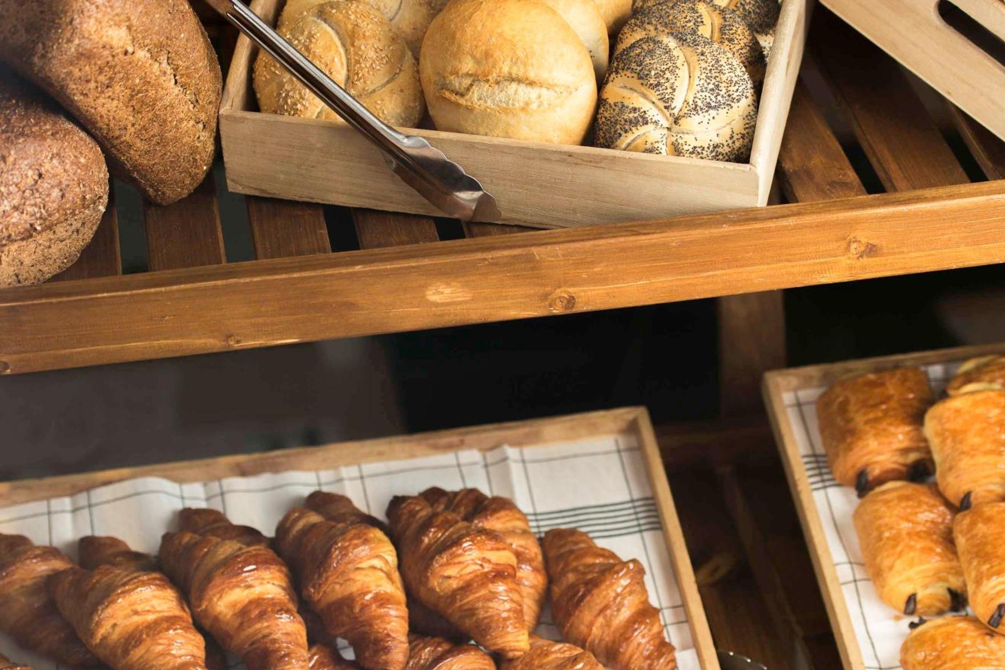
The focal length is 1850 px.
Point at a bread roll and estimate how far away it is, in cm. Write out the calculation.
Location: (677, 99)
Edges: (599, 92), (756, 108)
Size in pixels = sqrt((756 - 599)**2 + (108 - 92)**2) = 158 px
True size ~ 9.0 cm
Distance = focal length * true size / size in pixels = 1850 * 9.0 / 158 = 105.4 cm
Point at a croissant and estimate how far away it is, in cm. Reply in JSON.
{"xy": [241, 603], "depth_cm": 121.3}
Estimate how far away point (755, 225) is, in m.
1.04
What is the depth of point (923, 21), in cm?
108.8
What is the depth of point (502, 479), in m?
1.38
